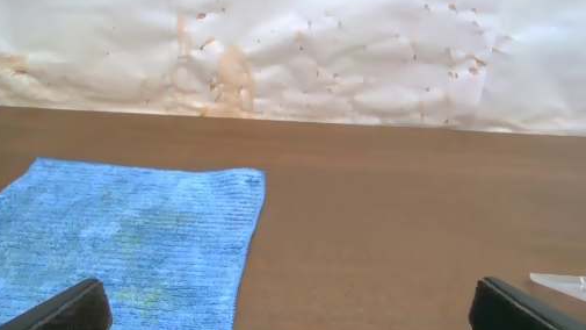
direct distance the pale wall at [324, 34]–the cloth at [93, 248] (centimeters) ... 41.8
measured depth of the cloth at [93, 248] (centimeters) ... 33.8
the pale wall at [324, 34] distance to camera (centimeters) ... 55.9
farther object (the surface at [503, 245] | the surface at [309, 140]) ... surface at [309, 140]
the surface at [194, 57] z distance from camera (centimeters) ... 57.6
the surface at [439, 148] distance from lens (centimeters) ... 55.5
depth of the surface at [526, 307] (centimeters) ... 7.6
